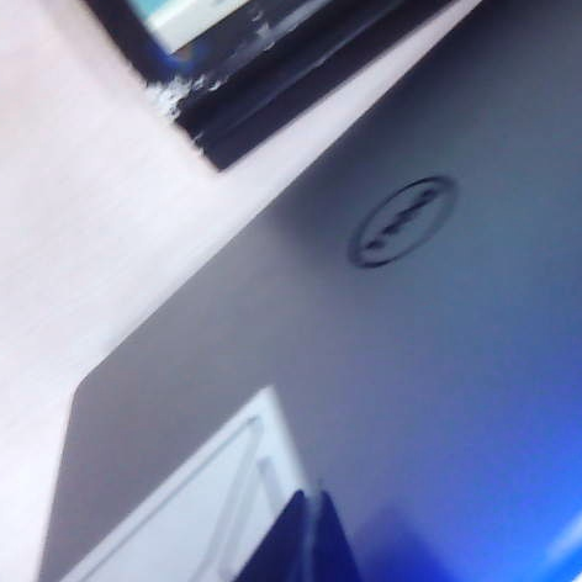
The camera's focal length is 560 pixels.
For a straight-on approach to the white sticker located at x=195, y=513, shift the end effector 3.5cm left and 4.3cm down.
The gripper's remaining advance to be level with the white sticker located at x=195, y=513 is 3.4cm.
